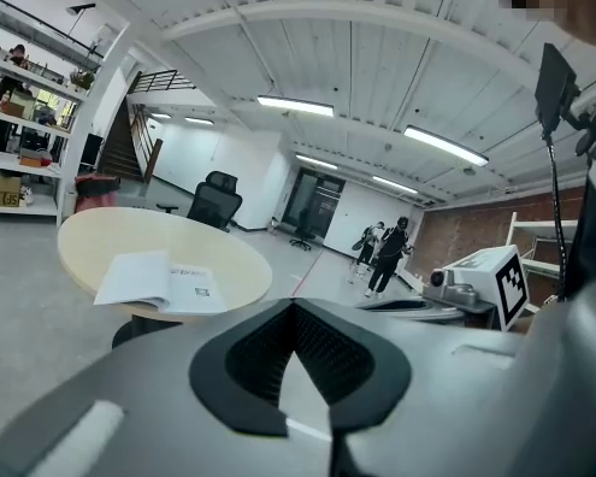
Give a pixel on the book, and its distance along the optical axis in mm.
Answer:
[161, 281], 418 mm

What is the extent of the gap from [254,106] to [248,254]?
348.2 centimetres

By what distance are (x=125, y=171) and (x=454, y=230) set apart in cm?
853.8

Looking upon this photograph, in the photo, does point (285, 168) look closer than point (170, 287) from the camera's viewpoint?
No

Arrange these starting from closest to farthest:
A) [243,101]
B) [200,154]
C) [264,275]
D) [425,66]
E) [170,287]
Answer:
[170,287] → [264,275] → [425,66] → [243,101] → [200,154]

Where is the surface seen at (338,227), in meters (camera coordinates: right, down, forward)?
(1.198, -0.322, 5.252)

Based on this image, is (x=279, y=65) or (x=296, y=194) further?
(x=296, y=194)

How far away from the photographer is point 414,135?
73.07 inches

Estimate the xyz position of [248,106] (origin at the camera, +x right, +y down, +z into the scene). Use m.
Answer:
(-1.004, -2.709, 3.064)

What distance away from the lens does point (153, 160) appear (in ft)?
12.273

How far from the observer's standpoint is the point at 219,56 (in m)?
1.745

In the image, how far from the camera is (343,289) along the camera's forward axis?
318.4 cm

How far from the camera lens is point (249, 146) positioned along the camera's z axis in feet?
14.295

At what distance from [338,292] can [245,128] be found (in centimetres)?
451.9

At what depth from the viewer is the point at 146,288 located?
0.363 metres

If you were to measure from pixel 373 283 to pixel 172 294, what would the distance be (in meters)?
3.481

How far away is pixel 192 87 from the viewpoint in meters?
3.415

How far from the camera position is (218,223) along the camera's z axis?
1636mm
